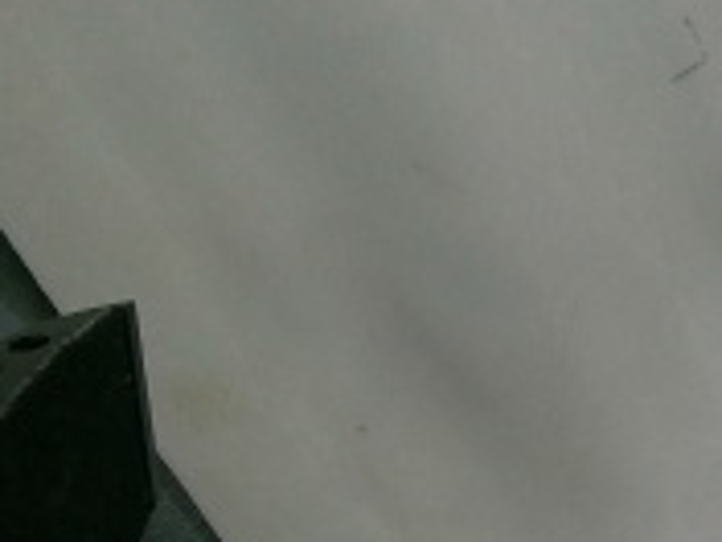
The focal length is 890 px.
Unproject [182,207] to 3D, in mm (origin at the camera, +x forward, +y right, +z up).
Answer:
(131, -25, 9)

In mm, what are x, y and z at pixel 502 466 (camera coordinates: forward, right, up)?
(134, 22, -30)

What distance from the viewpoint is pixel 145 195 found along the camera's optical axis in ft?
0.432

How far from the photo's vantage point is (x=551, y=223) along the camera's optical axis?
12.4 cm

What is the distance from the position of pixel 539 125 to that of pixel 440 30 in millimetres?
18

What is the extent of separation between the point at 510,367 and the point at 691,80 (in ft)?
0.157

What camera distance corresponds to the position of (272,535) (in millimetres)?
143

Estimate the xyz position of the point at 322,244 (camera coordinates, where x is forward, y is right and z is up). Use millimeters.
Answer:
(130, -5, 4)

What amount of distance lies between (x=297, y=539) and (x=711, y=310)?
2.89 inches

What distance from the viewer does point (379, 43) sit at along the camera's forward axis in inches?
4.78

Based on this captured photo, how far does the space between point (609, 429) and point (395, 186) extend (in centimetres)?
4.8

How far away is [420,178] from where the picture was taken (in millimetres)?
125

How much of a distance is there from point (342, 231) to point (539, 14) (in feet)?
0.132

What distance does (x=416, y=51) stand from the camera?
0.121m

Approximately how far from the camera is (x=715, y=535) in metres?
0.132

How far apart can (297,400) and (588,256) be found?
0.049 meters

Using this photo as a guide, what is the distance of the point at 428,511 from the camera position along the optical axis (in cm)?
13.8

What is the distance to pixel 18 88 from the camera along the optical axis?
5.14 inches
